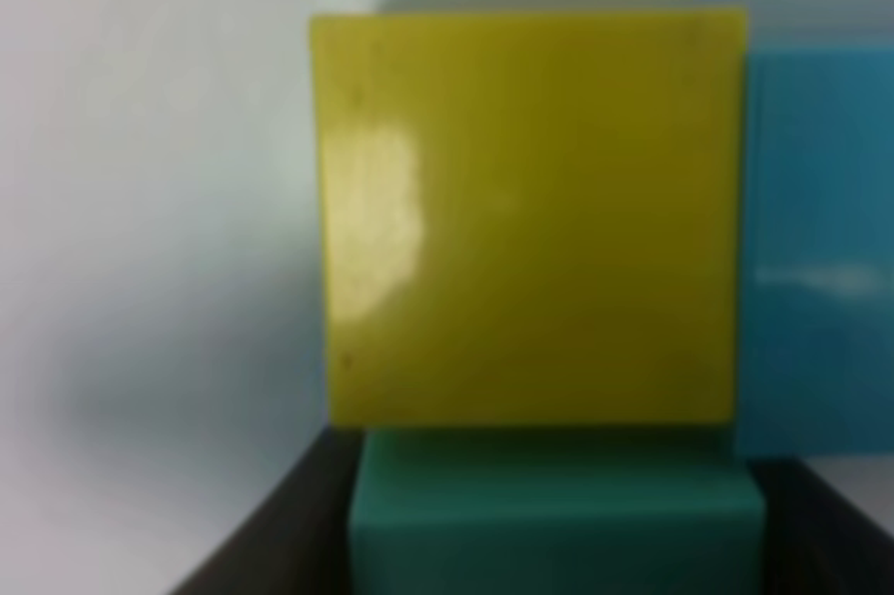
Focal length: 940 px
[request] In this picture, how far from the camera is the teal-green block at pixel (461, 510)?
[1] 23 mm
[2] 47 mm
[3] 11 mm
[4] 96 mm
[reply] 4
[request] Can the hand, opened 20 mm, get around the yellow block at pixel (531, 170)?
[1] No
[2] Yes
[reply] 1
[request] Please report the distance between the lens and the yellow block at pixel (531, 170).
[1] 89 mm
[2] 19 mm
[3] 53 mm
[4] 32 mm
[reply] 1
